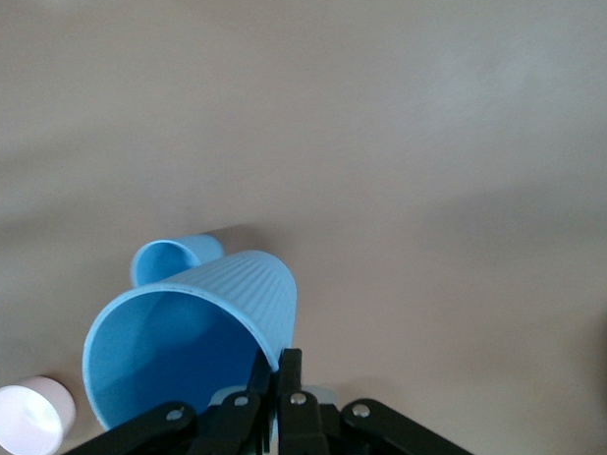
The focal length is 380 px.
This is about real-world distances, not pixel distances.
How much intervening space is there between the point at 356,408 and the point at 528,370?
0.503m

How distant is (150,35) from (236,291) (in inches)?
17.98

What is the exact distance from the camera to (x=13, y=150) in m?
0.539

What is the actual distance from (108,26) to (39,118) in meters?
0.162

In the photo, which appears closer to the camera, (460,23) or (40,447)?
(460,23)

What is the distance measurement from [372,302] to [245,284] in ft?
1.214

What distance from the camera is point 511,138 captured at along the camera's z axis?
45.2cm

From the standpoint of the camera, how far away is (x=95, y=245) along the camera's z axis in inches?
21.55

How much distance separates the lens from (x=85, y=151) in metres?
0.523

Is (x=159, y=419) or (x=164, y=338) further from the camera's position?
(x=164, y=338)

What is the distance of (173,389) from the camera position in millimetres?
191

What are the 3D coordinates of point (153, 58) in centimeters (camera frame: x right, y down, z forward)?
(-19.3, -21.8, 48.9)

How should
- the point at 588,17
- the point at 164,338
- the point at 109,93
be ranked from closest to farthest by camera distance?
1. the point at 164,338
2. the point at 588,17
3. the point at 109,93

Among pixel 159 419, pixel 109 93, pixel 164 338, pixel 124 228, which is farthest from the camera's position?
pixel 124 228

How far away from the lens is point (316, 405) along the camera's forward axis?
0.114 meters

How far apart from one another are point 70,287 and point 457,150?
57.8cm

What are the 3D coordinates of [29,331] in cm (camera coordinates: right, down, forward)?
(-43.0, 16.4, 59.1)

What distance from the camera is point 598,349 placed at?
483 mm

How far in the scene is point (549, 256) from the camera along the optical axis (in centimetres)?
47.0

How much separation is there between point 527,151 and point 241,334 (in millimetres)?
403

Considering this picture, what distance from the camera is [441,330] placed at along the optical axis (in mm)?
506

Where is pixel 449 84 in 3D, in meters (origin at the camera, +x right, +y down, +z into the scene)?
(0.173, -0.170, 0.450)

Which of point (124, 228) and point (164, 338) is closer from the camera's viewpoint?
point (164, 338)
